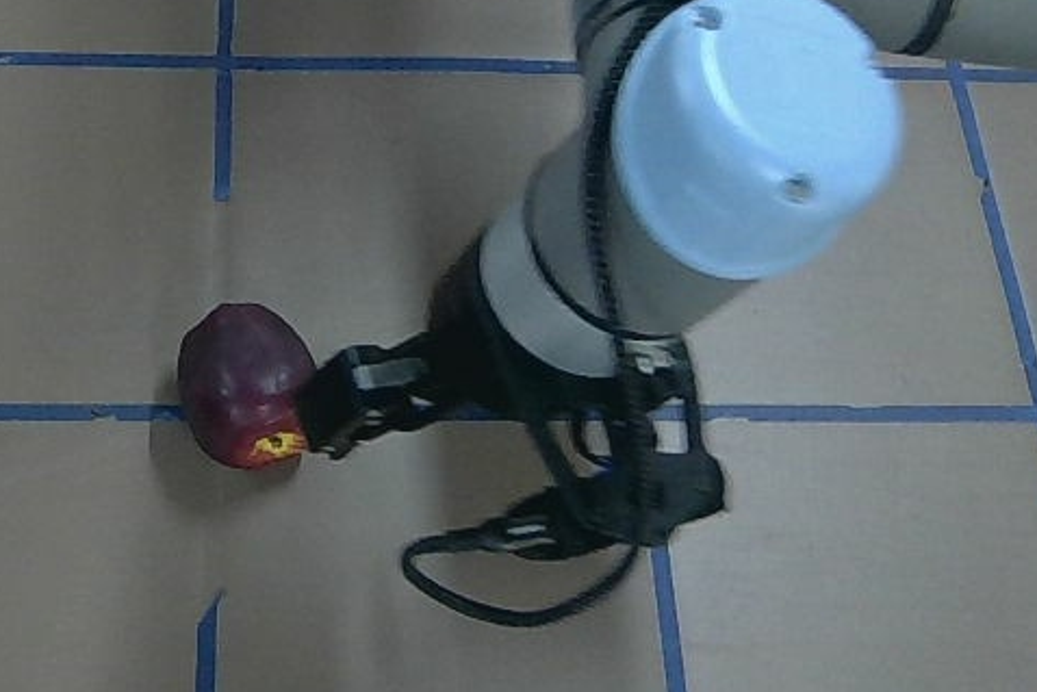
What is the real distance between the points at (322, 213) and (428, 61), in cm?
13.4
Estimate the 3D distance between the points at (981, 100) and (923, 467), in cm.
26.4
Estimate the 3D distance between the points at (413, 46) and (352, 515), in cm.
31.6
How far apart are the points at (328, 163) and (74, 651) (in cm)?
32.6
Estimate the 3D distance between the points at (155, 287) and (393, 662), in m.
0.256
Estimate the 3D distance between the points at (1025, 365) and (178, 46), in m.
0.551
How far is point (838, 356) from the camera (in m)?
0.888
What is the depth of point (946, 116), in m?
0.976
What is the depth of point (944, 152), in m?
0.958
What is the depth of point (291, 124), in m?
0.949
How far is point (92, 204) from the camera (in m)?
0.913
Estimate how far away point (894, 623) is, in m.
0.812
